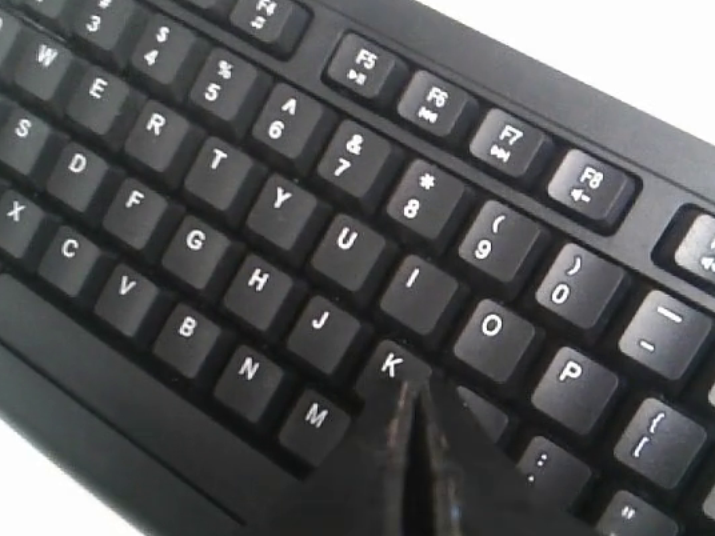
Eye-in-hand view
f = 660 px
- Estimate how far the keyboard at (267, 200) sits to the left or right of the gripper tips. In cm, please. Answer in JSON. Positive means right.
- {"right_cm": -3.4}
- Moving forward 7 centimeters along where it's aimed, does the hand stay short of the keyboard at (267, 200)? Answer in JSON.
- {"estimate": false}
